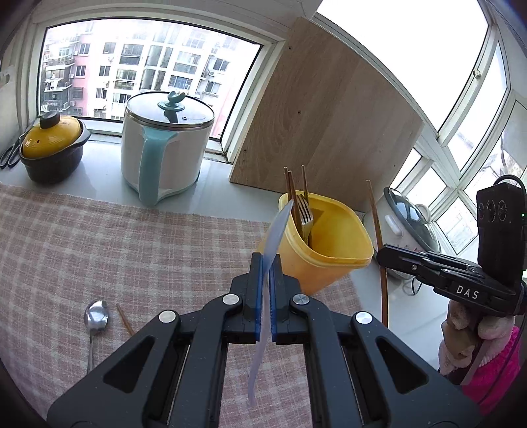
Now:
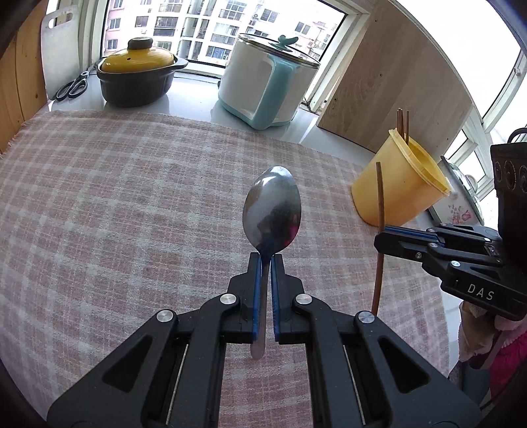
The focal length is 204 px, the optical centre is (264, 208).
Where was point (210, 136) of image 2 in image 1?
[104, 219]
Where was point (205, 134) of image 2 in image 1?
[101, 217]
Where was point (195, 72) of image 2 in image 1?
[112, 133]
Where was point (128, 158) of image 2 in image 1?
[41, 247]
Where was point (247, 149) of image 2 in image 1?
[135, 232]
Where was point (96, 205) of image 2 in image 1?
[24, 291]
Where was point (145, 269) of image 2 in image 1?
[58, 346]
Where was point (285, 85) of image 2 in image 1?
[157, 163]
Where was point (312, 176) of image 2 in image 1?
[202, 254]
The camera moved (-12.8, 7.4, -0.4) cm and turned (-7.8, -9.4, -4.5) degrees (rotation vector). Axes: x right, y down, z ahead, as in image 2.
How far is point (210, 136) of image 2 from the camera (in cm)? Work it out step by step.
Match in image 1: (104, 219)
Lens distortion: too large to triangulate
Depth ≈ 29.3 cm
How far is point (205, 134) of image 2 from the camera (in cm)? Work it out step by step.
Match in image 1: (101, 217)
Lens distortion: too large to triangulate
Depth ≈ 29.2 cm
